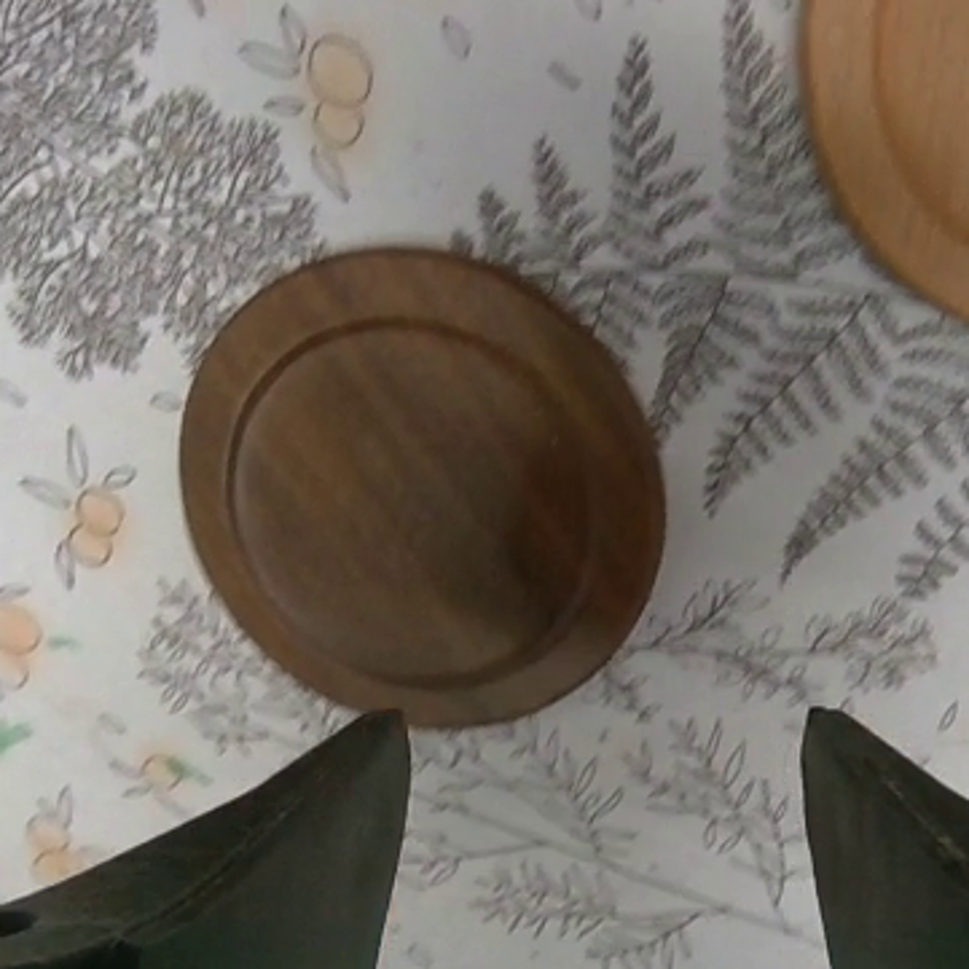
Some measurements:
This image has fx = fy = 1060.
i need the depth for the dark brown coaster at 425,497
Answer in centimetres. I'd estimate 18.9 cm.
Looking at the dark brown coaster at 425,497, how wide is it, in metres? Around 0.089 m across.
